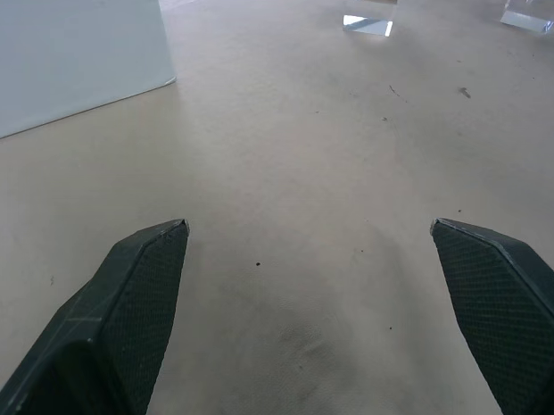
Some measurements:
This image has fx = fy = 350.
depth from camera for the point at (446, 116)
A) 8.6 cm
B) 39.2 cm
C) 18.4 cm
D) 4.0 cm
C) 18.4 cm
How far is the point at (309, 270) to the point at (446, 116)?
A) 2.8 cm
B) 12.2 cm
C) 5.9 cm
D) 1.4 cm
B) 12.2 cm
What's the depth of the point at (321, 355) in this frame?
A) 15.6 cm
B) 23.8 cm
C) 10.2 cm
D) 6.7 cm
C) 10.2 cm
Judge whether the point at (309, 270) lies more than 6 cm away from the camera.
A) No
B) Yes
B) Yes
